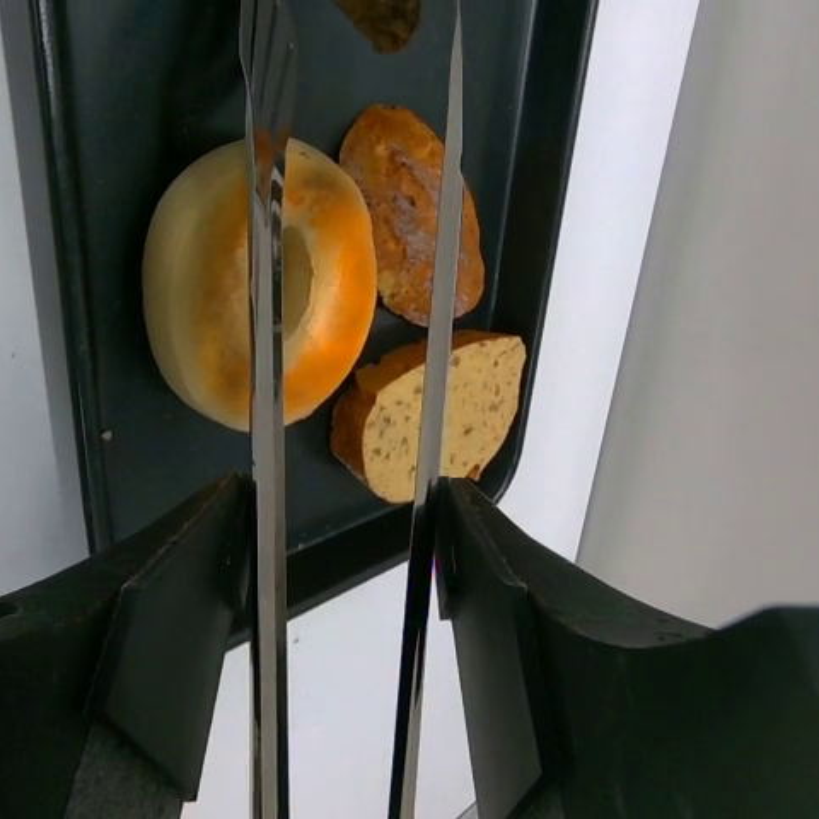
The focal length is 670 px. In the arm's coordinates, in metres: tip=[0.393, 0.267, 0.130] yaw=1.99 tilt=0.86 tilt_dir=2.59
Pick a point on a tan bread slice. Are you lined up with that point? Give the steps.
Tan bread slice: pixel (377, 413)
Where the gripper would land if lowered straight down: (120, 359)
Gap right in the image: about 0.097 m
Gap up in the image: about -0.043 m
Image right, in the arm's axes = (cos(yaw), sin(yaw)) = (cos(1.99), sin(1.99)) = (-0.407, 0.913)
Image up, in the arm's axes = (-sin(yaw), cos(yaw)) = (-0.913, -0.407)
Move = gap right * image right + gap up * image up = 0.097 * (-0.407, 0.913) + (-0.043) * (-0.913, -0.407) = (0.000, 0.106) m
Goal = tip + move = (0.393, 0.267) + (0.000, 0.106) = (0.393, 0.373) m
Distance to move = sqrt(0.000^2 + 0.106^2) = 0.106 m
Lined up (within 0.02 m)? 0.106 >= 0.02, so no
